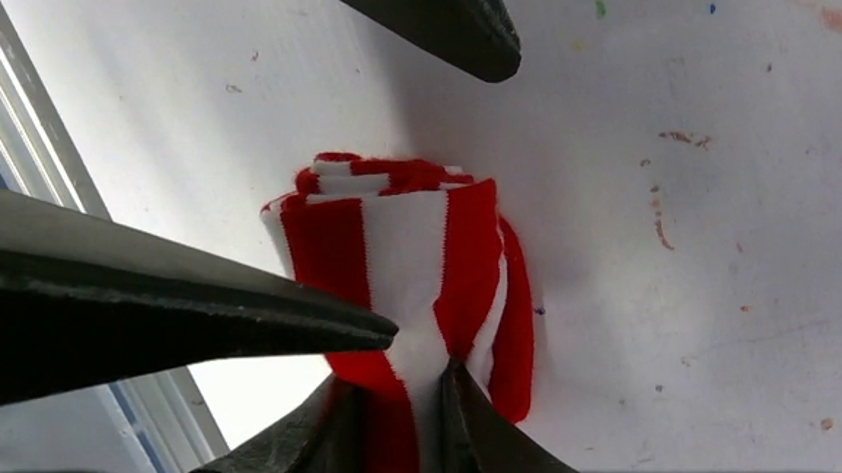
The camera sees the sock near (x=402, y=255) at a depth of 4.5 inches.
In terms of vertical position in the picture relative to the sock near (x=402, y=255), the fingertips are further down.
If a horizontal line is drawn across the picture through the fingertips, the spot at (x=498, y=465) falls below it.
